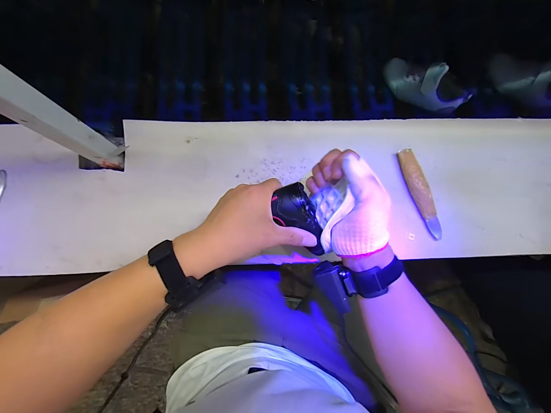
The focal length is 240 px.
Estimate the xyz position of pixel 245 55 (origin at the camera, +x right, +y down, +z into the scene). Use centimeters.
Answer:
(-6.8, -34.4, 54.8)

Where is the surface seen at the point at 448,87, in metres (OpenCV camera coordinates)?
(0.347, -0.239, 0.481)

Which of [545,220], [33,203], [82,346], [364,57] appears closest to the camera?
[82,346]

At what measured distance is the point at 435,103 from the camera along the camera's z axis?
497 mm

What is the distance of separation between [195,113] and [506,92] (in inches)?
27.93

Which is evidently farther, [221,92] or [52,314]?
[221,92]

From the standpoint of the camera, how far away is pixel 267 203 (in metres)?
0.29

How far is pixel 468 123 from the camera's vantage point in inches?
18.56

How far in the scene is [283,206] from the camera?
0.29 meters

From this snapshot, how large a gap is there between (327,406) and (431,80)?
580 mm

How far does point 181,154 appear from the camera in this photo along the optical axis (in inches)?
16.45

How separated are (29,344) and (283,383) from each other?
0.888ft

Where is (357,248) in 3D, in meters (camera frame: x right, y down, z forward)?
(0.101, 0.052, 0.299)

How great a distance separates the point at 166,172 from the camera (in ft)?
1.35

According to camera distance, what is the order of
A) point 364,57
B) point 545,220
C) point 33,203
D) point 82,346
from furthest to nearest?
point 364,57
point 545,220
point 33,203
point 82,346

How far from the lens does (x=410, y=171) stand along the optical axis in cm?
42.5

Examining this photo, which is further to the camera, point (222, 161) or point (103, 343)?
point (222, 161)

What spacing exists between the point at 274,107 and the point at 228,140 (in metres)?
0.16

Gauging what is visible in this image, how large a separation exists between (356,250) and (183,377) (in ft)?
1.28

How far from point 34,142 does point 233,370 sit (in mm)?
503

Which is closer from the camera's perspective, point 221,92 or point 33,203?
point 33,203

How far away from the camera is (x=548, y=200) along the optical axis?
0.45 meters

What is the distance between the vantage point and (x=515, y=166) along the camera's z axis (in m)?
0.47
